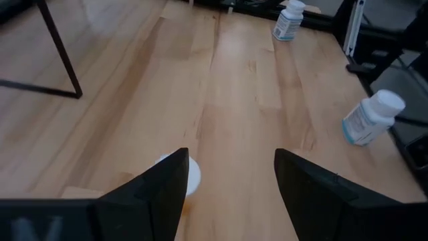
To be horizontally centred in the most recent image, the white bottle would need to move left.
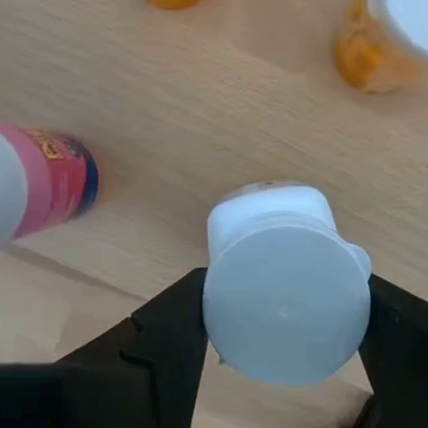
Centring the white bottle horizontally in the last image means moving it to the left.
